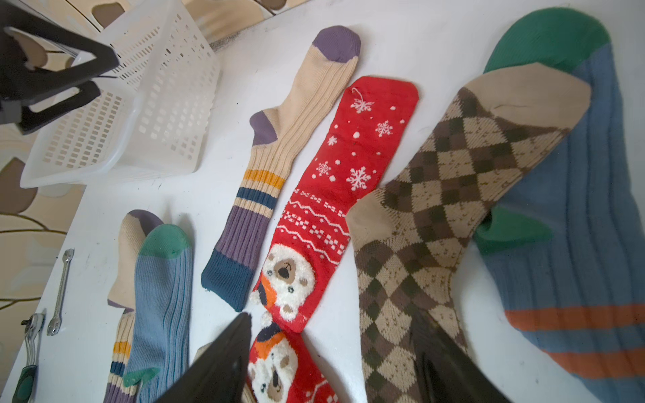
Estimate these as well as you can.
Query: To slide the argyle sock at pixel (454, 167) toward the blue-grey sock at pixel (575, 209), which way do I push it, right or left, from the camera's view?
Result: Right.
Query: If the argyle sock at pixel (454, 167) and the blue-grey sock at pixel (575, 209) were accidentally swapped, on which side of the blue-grey sock at pixel (575, 209) would the argyle sock at pixel (454, 167) then be, left or right?
Result: Right.
